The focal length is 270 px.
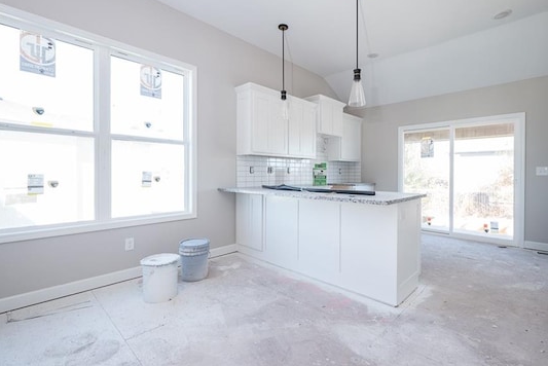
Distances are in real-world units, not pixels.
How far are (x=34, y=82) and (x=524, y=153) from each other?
20.3ft

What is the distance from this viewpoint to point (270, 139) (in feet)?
13.0

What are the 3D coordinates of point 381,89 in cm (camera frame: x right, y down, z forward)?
(210, -181, 502)

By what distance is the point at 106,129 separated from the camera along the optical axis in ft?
9.57

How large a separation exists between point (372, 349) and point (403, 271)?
33.4 inches

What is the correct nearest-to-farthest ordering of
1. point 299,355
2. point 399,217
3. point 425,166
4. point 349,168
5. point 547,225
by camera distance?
point 299,355 < point 399,217 < point 547,225 < point 425,166 < point 349,168

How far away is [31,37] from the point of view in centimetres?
256

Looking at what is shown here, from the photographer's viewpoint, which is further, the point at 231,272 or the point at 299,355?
the point at 231,272

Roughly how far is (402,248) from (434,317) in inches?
22.3

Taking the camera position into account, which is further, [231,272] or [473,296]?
[231,272]

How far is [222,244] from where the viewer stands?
3.85m

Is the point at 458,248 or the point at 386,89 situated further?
the point at 386,89

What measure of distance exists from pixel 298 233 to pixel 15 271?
2536mm

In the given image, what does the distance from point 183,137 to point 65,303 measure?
6.68ft

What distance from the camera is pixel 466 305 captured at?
89.4 inches

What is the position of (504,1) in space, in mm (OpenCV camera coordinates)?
(2584, -2036, 2776)

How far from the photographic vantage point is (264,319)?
7.16ft

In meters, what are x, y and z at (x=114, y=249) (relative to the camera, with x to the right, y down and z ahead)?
(-1.66, 0.69, 2.98)

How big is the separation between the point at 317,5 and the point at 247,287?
10.6 feet

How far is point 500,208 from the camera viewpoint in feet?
13.6

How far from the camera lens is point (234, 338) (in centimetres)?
195

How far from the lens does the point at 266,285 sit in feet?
9.24

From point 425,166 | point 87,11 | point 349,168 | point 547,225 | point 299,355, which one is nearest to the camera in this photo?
point 299,355
